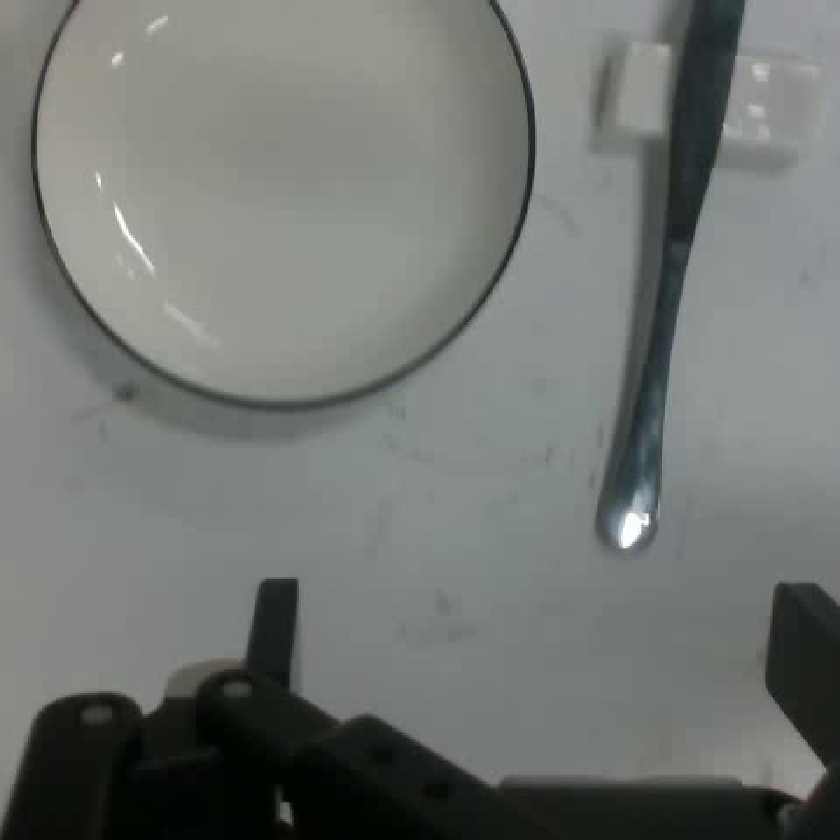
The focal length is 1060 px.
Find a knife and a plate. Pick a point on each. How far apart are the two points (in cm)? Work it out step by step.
Knife: pixel (674, 265), depth ≈ 41.3 cm
Plate: pixel (282, 195), depth ≈ 41.8 cm
Gap in the image plane ≈ 15.5 cm
Depth gap = 41.8 − 41.3 = 0.5 cm
Total distance = √(gap in the image plane² + depth gap²) = √(15.5² + 0.5²) = 15.5 cm
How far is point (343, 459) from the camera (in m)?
0.432
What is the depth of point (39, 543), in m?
0.441
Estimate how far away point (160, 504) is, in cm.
43.7
